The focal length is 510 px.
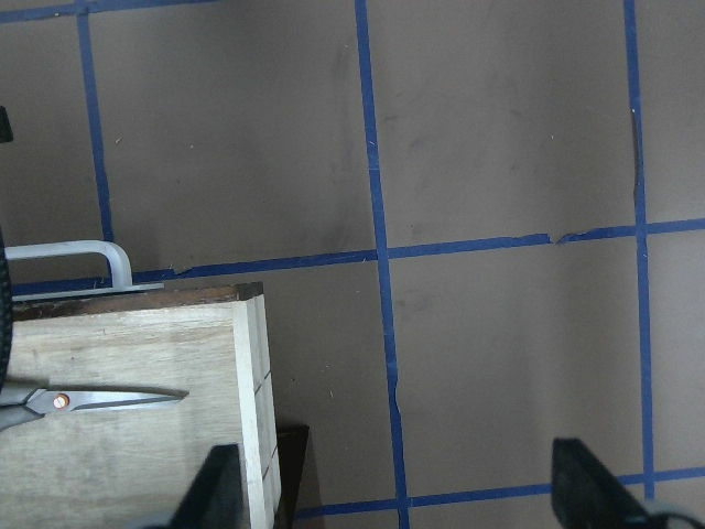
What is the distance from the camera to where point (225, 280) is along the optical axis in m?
0.469

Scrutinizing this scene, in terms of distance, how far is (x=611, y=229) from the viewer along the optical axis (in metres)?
0.469

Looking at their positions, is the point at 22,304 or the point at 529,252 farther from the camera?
the point at 529,252

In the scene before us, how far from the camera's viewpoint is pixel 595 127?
1.509 ft

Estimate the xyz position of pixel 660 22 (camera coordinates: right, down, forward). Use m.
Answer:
(0.273, -0.217, 0.452)

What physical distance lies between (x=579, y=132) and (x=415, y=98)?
0.151 meters

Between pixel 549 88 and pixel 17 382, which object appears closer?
pixel 17 382

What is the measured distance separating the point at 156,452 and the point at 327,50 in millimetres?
352

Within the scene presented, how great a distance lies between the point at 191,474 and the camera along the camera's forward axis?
0.352 meters

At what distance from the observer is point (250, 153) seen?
0.458 metres

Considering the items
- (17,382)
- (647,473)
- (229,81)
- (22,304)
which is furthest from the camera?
(647,473)

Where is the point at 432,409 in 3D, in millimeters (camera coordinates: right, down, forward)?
(74, 135, 482)

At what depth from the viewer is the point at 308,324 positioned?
473 mm

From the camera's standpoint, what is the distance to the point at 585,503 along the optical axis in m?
0.123

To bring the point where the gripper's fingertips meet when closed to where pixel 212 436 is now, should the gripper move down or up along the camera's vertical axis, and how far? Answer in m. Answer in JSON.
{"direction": "down", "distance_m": 0.060}

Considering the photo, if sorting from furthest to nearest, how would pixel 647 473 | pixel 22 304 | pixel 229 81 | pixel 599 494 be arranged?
1. pixel 647 473
2. pixel 229 81
3. pixel 22 304
4. pixel 599 494

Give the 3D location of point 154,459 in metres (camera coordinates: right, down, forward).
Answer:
(-0.137, 0.133, 0.352)

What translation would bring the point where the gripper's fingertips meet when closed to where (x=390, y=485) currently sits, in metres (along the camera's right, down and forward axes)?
(0.023, 0.152, 0.328)

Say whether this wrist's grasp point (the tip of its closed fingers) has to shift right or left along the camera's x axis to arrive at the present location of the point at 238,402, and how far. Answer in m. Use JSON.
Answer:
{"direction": "left", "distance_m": 0.092}

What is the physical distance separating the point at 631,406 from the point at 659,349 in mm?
59

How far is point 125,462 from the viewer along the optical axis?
35.2cm

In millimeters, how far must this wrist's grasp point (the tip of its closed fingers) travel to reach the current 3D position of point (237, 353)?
165

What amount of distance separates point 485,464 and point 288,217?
0.299 metres

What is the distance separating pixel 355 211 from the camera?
46.4 centimetres

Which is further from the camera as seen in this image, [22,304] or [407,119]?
[407,119]

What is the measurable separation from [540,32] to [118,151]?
39.0 cm

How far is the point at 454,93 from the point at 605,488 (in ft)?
1.307
